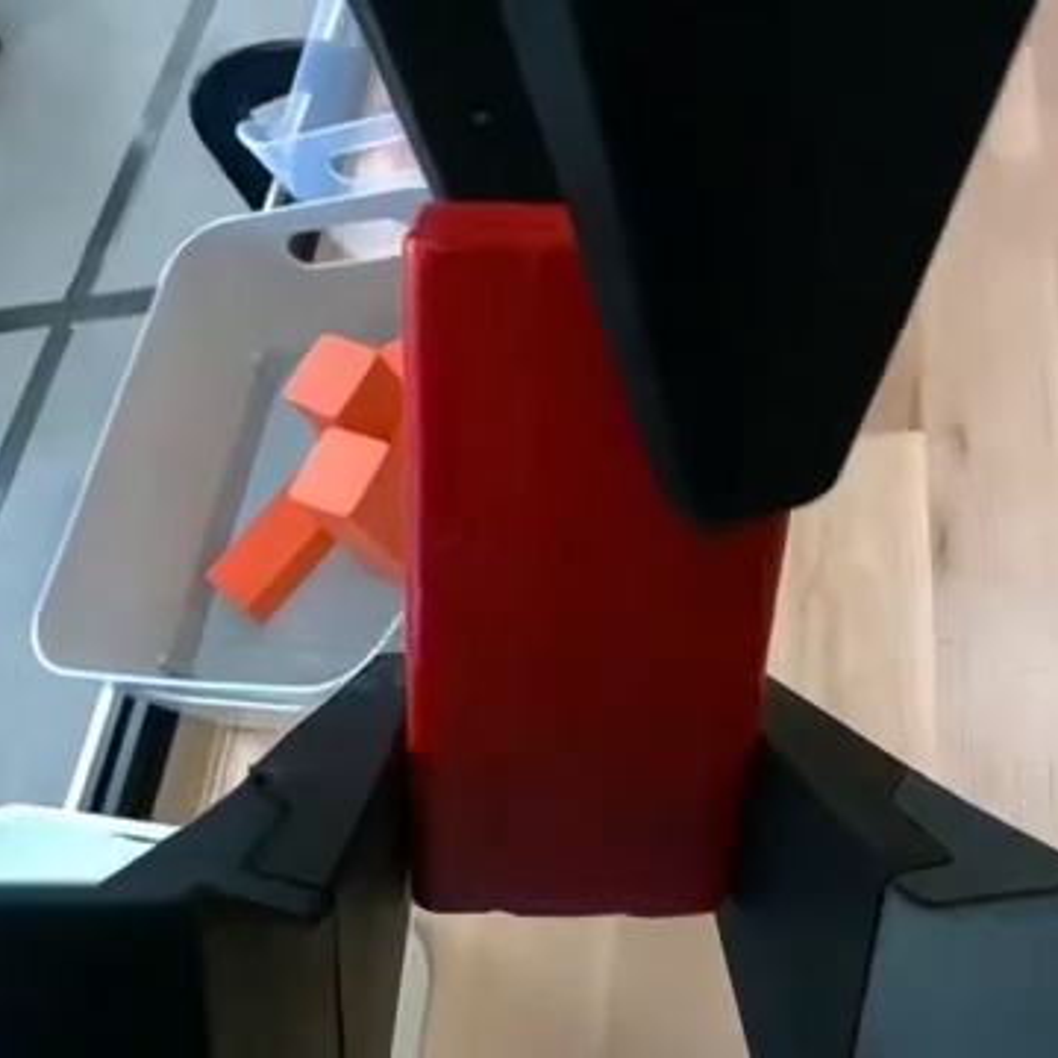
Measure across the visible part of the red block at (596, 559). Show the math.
Actual size ≈ 2.9 cm
Edge pixels: (409, 559), (777, 559)
Size in the image = 777 - 409 = 368 px
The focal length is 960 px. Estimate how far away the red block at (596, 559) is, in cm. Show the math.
Distance from the camera = focal length · actual size / size in the image = 960 · 2.9 / 368 = 7.6 cm
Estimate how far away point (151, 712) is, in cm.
37.0
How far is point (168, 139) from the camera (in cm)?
217.0
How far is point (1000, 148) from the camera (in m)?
0.358
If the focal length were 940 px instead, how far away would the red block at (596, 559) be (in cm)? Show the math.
Distance from the camera = focal length · actual size / size in the image = 940 · 2.9 / 368 = 7.4 cm
